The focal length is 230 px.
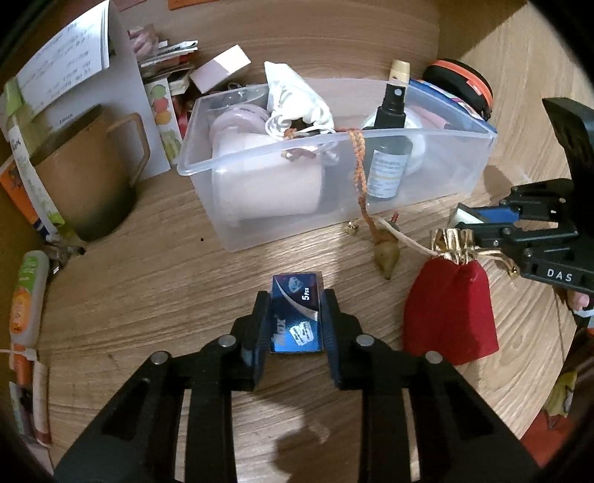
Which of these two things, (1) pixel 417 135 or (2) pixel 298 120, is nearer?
(1) pixel 417 135

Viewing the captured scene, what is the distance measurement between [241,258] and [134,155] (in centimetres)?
16.6

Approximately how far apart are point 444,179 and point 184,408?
0.255 m

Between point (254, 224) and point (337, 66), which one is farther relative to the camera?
point (337, 66)

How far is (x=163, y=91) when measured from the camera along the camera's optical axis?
173 millimetres

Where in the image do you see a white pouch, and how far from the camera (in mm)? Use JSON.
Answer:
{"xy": [293, 100], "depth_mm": 141}

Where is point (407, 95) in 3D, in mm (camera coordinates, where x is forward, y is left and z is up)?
(225, -143, 187)

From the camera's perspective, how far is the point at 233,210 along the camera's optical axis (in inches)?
4.97

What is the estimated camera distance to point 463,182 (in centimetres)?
18.3

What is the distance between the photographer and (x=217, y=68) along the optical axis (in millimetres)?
205

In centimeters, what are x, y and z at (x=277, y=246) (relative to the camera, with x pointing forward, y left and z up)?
(15.9, 1.3, -0.4)

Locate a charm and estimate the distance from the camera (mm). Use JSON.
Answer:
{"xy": [385, 256], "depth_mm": 138}

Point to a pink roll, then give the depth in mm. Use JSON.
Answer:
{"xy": [267, 178], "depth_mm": 116}

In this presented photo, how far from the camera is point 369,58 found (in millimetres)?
307

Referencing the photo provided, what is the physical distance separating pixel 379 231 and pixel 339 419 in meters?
0.117

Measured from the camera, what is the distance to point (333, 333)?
3.30 inches

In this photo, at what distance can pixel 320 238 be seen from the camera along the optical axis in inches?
6.39

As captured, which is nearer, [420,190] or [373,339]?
[373,339]

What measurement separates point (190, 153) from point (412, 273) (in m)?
0.155

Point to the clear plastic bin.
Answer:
[446,171]

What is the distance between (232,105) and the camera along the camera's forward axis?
205 mm

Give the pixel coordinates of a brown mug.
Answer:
[85, 171]
